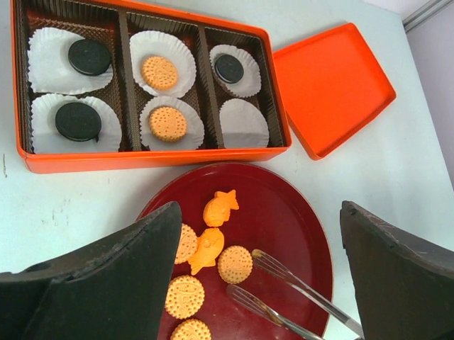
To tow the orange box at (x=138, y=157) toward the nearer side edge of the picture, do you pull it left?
yes
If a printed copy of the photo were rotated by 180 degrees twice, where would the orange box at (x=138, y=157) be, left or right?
left
